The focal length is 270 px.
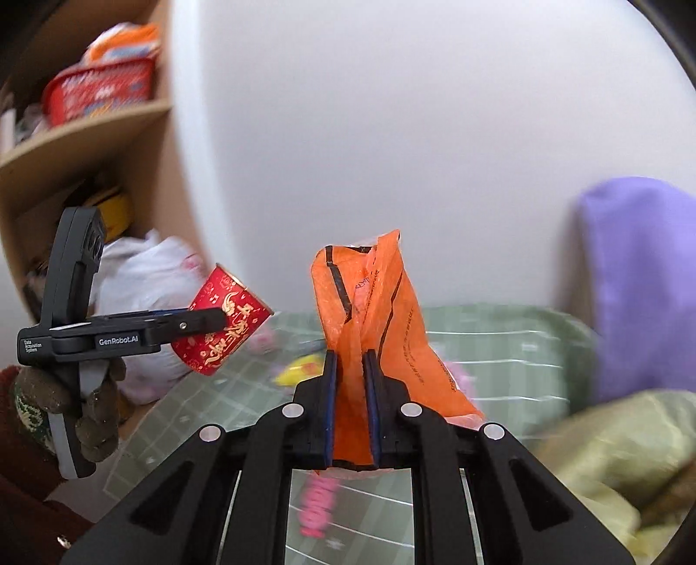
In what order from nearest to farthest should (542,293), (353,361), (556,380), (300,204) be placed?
1. (353,361)
2. (556,380)
3. (542,293)
4. (300,204)

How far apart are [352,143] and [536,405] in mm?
404

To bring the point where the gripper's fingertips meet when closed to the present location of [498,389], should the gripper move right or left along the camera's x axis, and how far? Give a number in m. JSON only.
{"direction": "right", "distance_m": 0.178}

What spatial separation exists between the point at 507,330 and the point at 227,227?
51.4 centimetres

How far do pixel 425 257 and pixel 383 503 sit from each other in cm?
31.5

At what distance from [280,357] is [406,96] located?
432 mm

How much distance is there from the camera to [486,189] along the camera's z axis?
284 millimetres

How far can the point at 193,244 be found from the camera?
1.471ft

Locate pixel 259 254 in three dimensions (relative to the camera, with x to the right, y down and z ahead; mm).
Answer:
(-167, -71, 483)

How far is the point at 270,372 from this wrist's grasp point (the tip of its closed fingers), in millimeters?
318

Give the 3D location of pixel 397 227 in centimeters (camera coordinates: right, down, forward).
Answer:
(6.8, -8.9, 35.8)

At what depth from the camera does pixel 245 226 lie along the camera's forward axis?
46.3 centimetres

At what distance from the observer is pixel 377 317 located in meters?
0.129

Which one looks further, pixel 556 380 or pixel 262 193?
pixel 262 193

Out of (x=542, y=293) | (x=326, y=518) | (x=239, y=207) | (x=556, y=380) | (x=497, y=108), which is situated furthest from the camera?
(x=239, y=207)

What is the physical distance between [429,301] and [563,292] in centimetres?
21.2

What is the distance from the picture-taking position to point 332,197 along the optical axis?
1.222 feet

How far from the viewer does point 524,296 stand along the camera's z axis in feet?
1.067

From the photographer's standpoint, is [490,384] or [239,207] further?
[239,207]

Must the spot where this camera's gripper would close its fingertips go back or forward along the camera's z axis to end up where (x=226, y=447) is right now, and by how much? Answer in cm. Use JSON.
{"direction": "back", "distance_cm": 6.8}

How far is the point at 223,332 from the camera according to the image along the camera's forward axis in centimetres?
19.0

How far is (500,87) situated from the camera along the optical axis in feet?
0.685

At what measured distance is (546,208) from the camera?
0.852 feet

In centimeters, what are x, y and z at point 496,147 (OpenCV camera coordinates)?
(17.7, -17.3, 25.3)

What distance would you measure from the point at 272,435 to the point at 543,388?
0.330m

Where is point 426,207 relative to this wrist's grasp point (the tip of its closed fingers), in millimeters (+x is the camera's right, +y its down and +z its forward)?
(101, -148, 199)

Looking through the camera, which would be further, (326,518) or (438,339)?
(438,339)
